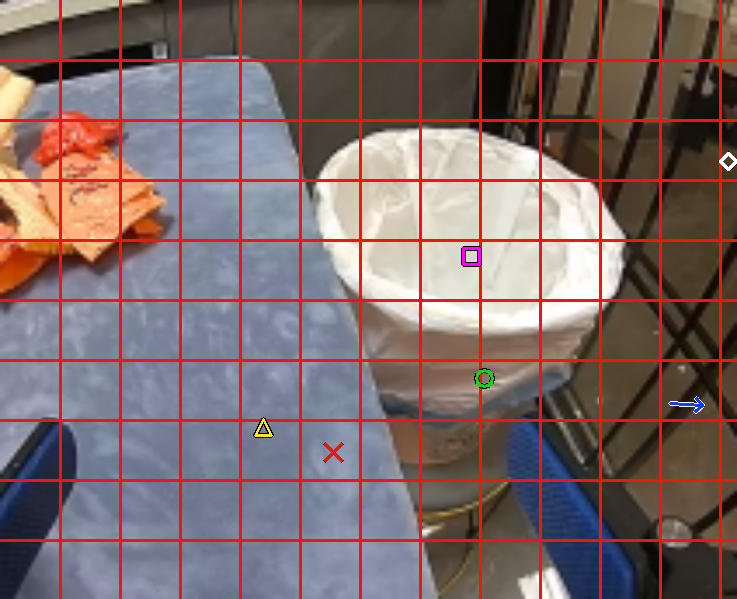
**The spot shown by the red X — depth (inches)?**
About 10.6 inches

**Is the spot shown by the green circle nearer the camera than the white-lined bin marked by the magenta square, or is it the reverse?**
The spot shown by the green circle

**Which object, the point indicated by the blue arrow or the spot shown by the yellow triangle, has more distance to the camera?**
The point indicated by the blue arrow

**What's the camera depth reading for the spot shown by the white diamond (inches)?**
About 22.9 inches

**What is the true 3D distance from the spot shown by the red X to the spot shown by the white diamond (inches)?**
About 25.5 inches

